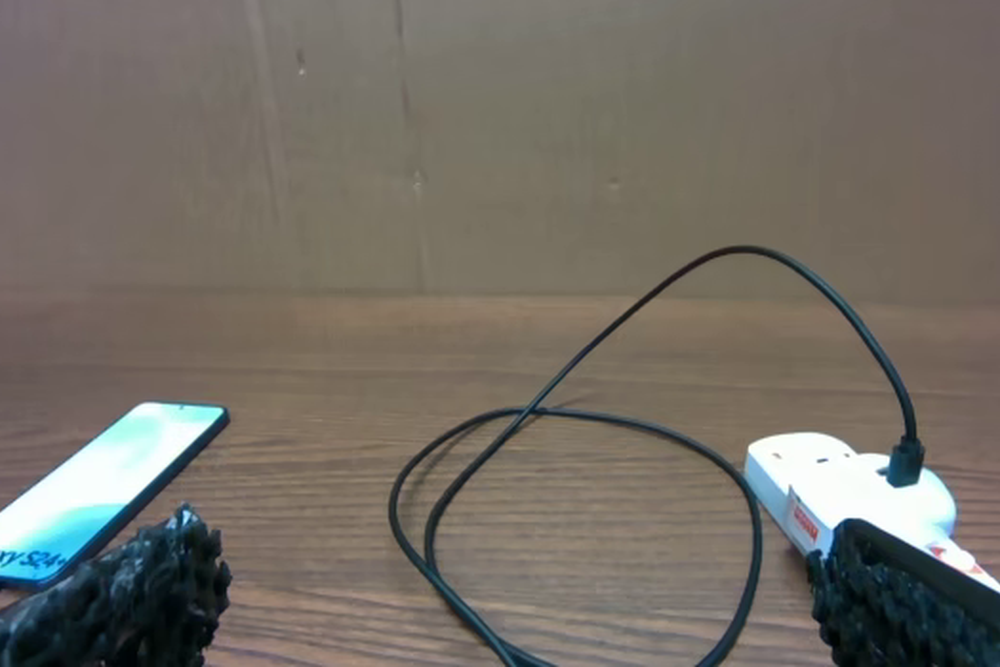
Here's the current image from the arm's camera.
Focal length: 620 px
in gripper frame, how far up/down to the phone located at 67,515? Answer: 0.176 m down.
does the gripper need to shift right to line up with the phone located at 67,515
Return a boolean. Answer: False
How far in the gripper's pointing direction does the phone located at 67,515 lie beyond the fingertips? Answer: About 0.199 m.
